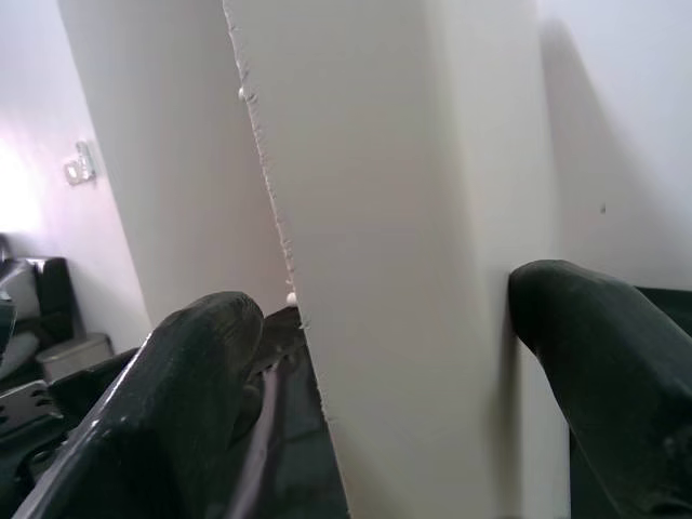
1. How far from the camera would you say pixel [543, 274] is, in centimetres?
8.8 centimetres
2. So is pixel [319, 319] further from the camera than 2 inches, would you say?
yes
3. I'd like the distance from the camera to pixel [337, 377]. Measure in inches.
3.4 inches
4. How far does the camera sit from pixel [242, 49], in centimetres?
7.8 centimetres
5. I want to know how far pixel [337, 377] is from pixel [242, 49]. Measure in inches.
2.5 inches
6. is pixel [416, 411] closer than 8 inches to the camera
yes
